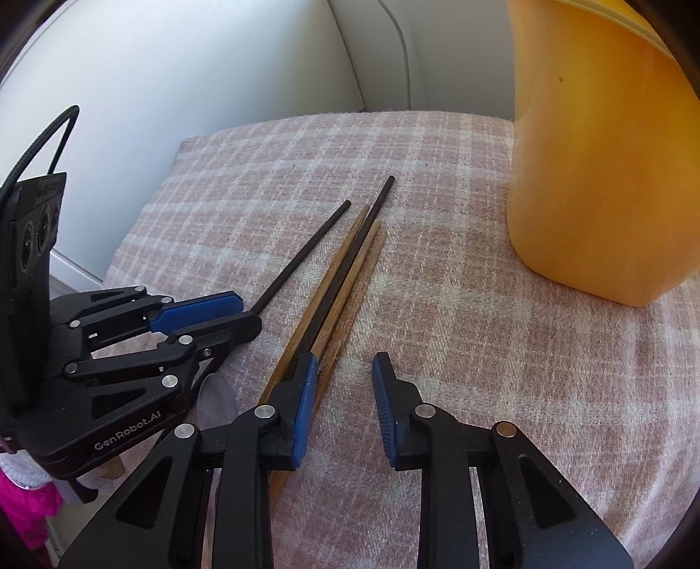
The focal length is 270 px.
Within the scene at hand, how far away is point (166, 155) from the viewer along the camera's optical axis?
12.01 inches

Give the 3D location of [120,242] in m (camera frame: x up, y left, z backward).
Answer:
(0.082, 0.375, -0.328)

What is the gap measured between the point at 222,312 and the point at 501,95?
373 millimetres

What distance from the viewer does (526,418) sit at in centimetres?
9.1

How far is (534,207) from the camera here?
0.293 ft

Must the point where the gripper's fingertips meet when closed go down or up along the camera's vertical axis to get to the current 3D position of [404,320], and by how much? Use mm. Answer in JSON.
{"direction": "up", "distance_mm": 22}

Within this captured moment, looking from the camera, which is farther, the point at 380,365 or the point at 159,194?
the point at 159,194

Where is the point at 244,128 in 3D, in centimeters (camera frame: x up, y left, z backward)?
(20.3, 12.6, -27.5)

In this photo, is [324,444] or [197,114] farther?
[197,114]

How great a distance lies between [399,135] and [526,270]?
0.15 m

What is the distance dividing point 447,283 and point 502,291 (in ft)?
0.10

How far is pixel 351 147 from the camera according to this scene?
0.651 ft

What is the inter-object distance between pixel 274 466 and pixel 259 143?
0.29 m

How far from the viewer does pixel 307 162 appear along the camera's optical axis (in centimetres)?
20.5

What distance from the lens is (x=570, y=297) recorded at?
10.5cm

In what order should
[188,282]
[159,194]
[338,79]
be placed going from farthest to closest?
[338,79], [159,194], [188,282]

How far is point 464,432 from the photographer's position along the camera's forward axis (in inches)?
2.53

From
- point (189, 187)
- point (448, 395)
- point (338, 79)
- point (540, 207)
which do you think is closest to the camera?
point (540, 207)

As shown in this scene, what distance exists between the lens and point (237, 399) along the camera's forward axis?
134mm

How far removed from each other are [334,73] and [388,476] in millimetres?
555

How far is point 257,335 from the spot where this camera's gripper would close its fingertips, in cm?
5.6

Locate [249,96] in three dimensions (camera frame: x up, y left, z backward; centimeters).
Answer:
(30.8, 15.2, -32.7)

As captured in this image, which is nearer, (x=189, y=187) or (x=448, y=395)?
(x=448, y=395)

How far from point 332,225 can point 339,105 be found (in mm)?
417

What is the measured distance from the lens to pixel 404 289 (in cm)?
13.6

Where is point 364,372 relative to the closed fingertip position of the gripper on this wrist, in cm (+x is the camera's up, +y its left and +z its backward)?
(-0.2, -0.8, 0.6)

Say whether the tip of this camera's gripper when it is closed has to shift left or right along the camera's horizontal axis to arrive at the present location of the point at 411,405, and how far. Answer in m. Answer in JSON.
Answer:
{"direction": "right", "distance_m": 0.021}
